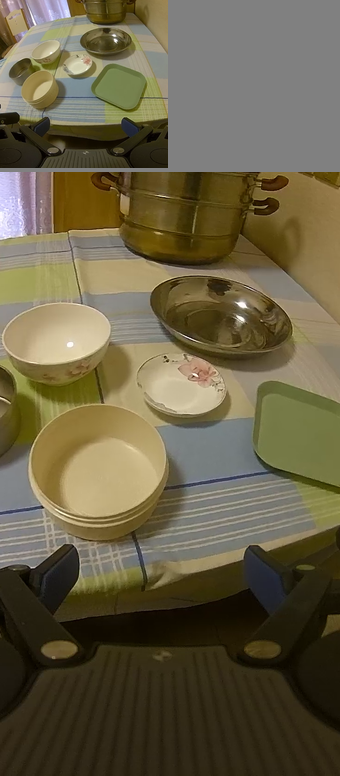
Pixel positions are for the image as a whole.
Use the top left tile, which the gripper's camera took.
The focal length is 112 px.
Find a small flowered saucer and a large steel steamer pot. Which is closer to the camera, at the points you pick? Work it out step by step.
Small flowered saucer: pixel (77, 64), depth ≈ 39.8 cm
Large steel steamer pot: pixel (105, 6), depth ≈ 45.6 cm
Compare the depths: 39.8 < 45.6
Closer: small flowered saucer
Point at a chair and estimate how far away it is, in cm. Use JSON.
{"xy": [16, 23], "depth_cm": 119.4}
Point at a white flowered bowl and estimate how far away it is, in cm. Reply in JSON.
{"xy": [46, 52], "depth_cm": 44.2}
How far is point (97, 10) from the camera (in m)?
0.49
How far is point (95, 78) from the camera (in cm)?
35.3
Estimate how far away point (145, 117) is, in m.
0.25
